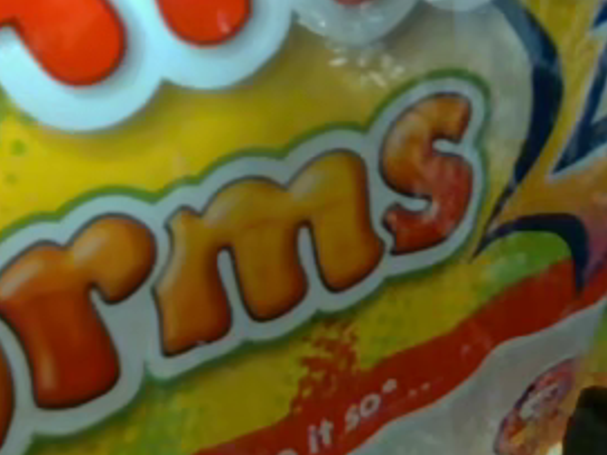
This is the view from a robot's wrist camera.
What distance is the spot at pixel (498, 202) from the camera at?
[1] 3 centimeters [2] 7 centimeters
[2] 7 centimeters
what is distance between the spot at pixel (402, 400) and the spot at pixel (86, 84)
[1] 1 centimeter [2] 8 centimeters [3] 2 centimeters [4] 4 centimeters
[4] 4 centimeters
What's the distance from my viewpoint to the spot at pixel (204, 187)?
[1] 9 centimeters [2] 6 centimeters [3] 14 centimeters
[2] 6 centimeters
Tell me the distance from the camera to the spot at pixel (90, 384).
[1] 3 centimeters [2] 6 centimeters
[2] 6 centimeters
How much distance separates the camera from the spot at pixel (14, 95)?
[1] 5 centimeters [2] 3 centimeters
[1] 5 centimeters
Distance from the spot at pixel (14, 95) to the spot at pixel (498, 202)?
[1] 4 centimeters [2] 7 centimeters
[1] 4 centimeters
